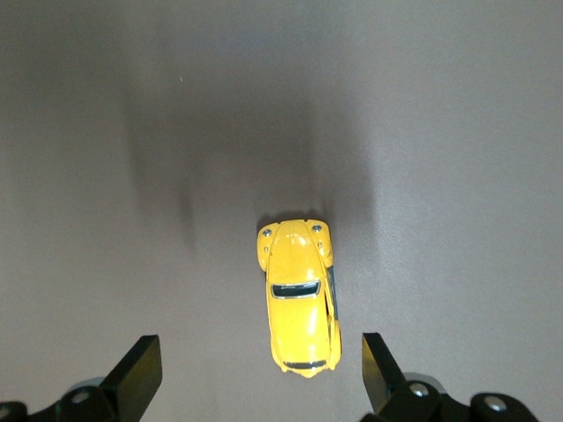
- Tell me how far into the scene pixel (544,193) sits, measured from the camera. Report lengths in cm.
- roughly 19.9 centimetres
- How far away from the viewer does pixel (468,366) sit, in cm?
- roughly 22.2 centimetres
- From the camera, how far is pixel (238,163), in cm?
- roughly 21.7 centimetres
